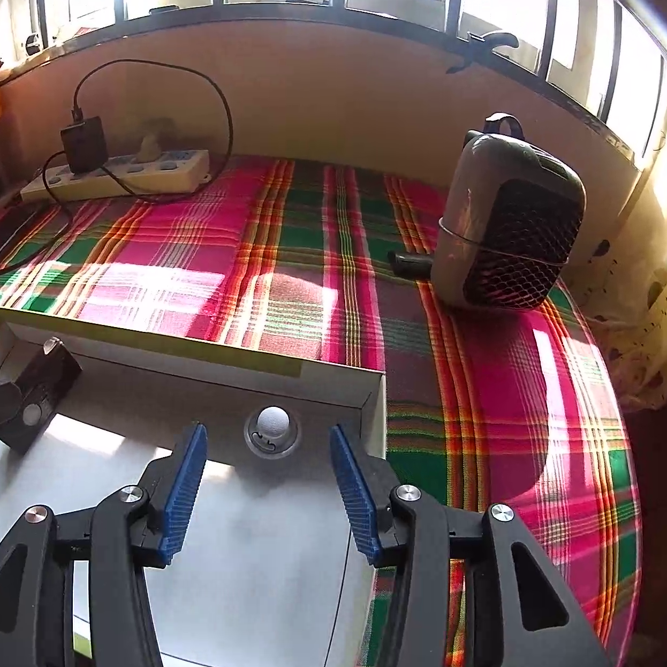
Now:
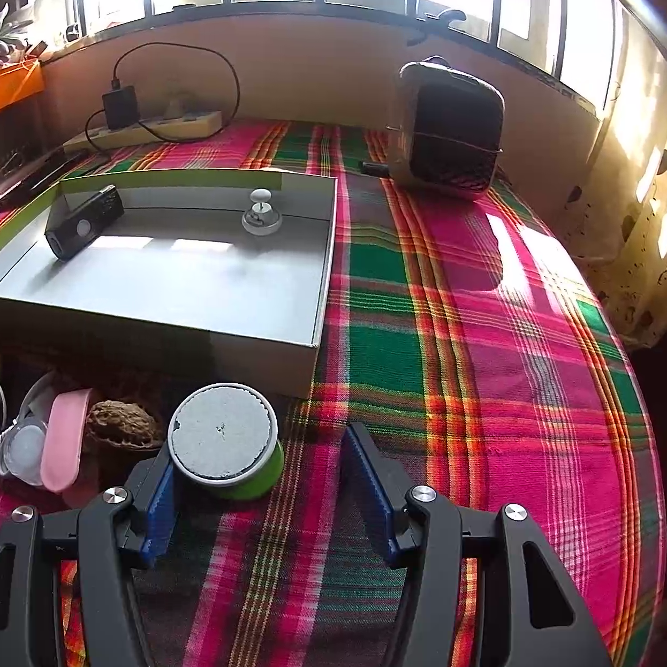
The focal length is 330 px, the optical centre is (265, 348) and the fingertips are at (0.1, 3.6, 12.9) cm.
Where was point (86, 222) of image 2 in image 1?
[34, 407]
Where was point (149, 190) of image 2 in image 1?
[108, 346]
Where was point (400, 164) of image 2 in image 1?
[450, 279]
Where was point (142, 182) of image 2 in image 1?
[97, 336]
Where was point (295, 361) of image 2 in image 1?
out of view
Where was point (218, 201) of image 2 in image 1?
[210, 375]
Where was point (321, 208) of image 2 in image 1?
[353, 397]
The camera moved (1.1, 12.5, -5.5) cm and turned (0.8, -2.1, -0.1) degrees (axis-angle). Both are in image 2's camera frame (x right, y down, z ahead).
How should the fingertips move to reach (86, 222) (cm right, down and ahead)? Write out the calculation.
In image 1: (34, 407)
Lens distortion: too large to triangulate
Depth by eye: about 20.6 cm
Right of the camera: about -13.2 cm
Down from the camera: about -9.3 cm
Offset = (right, down, depth) - fingertips = (-13.2, -9.3, 20.6) - (0.1, 3.6, 12.9) = (-13.3, -12.9, 7.7) cm
Would the fingertips close on that exact spot? no
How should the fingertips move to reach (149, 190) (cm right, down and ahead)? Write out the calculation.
In image 1: (108, 346)
Lens distortion: too large to triangulate
Depth by eye: about 22.7 cm
Right of the camera: about -9.1 cm
Down from the camera: about -12.4 cm
Offset = (right, down, depth) - fingertips = (-9.1, -12.4, 22.7) - (0.1, 3.6, 12.9) = (-9.2, -16.0, 9.8) cm
Would the fingertips close on that exact spot? no
